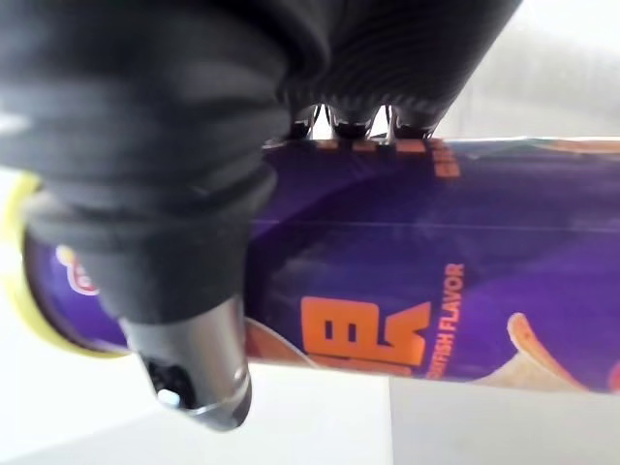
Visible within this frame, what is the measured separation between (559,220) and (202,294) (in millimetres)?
87

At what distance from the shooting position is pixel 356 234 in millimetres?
79

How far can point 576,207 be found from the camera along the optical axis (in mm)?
73

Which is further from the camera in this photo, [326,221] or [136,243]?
[326,221]

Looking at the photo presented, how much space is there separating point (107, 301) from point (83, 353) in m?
0.064

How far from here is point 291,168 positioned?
0.090 m

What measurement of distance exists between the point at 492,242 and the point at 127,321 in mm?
88

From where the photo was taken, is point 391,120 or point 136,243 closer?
point 136,243

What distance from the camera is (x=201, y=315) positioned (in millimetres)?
63

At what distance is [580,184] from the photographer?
0.248ft

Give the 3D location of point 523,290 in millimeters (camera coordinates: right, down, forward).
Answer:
(55, 12, 73)

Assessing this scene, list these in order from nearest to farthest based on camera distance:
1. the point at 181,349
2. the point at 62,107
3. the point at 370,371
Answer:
the point at 62,107
the point at 181,349
the point at 370,371

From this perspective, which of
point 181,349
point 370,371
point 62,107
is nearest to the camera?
point 62,107

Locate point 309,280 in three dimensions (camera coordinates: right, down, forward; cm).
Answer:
(0.2, 1.0, 8.1)

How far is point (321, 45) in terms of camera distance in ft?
0.163

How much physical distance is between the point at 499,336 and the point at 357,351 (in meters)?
0.037

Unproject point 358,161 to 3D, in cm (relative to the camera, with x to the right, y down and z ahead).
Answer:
(1.7, -2.5, 8.9)

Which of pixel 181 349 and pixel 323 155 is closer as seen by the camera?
pixel 181 349

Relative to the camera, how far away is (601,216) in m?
0.071

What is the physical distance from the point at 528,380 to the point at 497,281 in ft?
0.112

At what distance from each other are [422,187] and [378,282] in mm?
29

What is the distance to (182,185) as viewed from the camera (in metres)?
0.048

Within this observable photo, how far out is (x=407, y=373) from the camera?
86 mm
